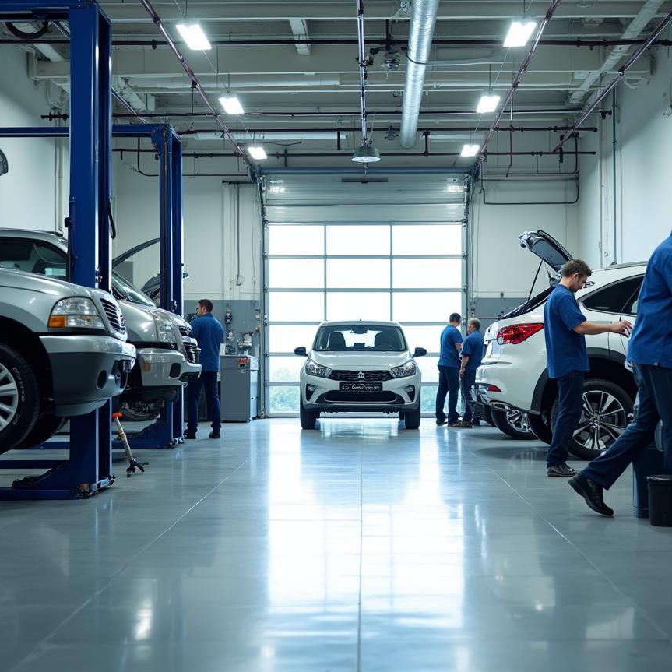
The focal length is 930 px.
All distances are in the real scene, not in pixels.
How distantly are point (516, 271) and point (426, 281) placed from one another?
75.0 inches

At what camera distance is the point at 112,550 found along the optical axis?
450 cm

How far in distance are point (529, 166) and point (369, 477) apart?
45.3 ft

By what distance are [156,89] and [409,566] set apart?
551 inches

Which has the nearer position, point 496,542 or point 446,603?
point 446,603

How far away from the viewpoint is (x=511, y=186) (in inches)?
777

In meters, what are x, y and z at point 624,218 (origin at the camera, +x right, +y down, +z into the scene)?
(4.99, -2.04, 16.04)

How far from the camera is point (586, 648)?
2825 mm

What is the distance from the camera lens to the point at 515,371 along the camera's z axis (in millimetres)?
8580

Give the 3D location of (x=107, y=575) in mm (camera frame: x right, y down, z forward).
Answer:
(-960, 1006, 3934)

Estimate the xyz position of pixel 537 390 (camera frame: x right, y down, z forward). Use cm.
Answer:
(184, 50, 846)

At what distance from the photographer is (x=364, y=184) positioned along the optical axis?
20005 mm

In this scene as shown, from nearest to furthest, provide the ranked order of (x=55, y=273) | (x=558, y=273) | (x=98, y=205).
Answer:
(x=98, y=205), (x=55, y=273), (x=558, y=273)

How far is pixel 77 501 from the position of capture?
6.33 meters

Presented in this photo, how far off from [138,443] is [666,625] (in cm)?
812

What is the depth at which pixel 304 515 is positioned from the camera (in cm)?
556

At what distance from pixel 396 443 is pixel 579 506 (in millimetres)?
5167

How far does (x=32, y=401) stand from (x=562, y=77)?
12.1 meters

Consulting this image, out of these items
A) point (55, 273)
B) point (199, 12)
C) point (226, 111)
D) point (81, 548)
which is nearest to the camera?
point (81, 548)

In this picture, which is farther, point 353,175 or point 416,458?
point 353,175

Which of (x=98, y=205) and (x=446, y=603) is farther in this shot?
(x=98, y=205)

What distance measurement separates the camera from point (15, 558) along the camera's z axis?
14.1 feet

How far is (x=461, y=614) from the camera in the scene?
325 centimetres
